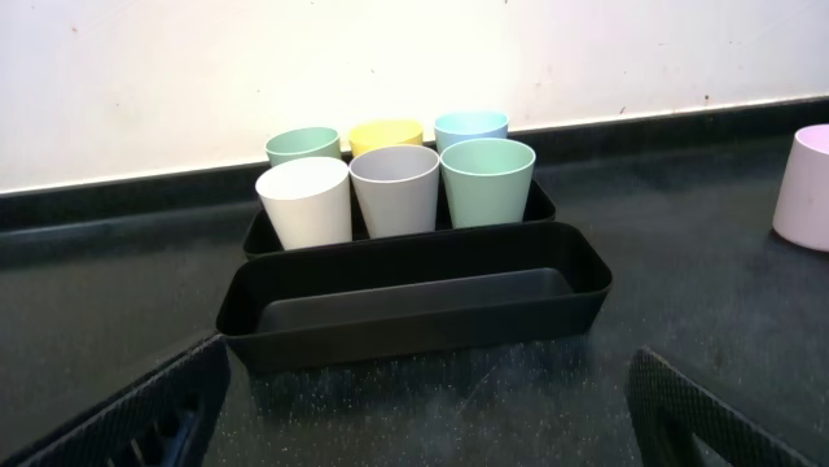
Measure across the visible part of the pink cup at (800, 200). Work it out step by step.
Real size ≈ 9.6 cm
Endpoints: (800, 129), (800, 245)
Apparent size = 245 − 129 = 116 px
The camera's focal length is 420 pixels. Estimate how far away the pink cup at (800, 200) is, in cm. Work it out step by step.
Depth = focal length × real size ÷ apparent size = 420 × 9.6 ÷ 116 = 34.8 cm
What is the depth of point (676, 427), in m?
0.080
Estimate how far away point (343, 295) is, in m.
0.348
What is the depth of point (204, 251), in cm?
42.7
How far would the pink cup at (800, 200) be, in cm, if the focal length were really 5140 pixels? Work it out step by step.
Depth = focal length × real size ÷ apparent size = 5140 × 9.6 ÷ 116 = 425.4 cm
